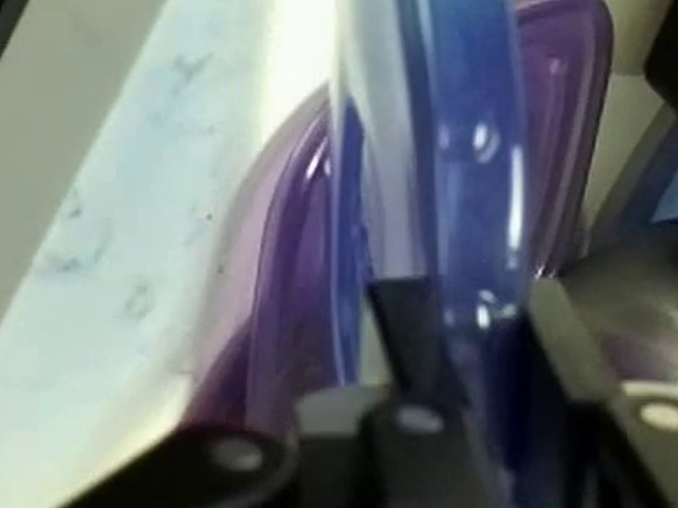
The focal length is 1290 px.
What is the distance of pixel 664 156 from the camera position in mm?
640

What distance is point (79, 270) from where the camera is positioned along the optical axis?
322 millimetres

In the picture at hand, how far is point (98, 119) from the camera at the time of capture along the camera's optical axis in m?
0.303

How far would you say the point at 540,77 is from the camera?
45.7 centimetres

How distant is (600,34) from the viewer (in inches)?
18.82

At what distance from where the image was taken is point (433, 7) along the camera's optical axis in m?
0.172

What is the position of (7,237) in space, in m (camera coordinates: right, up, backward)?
(-0.082, 0.004, -0.311)

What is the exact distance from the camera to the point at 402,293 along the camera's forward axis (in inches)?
6.40

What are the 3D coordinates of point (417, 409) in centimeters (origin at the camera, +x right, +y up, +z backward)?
(0.8, -1.6, -13.2)

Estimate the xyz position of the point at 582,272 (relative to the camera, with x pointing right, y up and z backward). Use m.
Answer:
(0.115, -0.009, -0.626)

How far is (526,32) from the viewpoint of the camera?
0.437 metres

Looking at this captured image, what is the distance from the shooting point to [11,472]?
0.341 metres
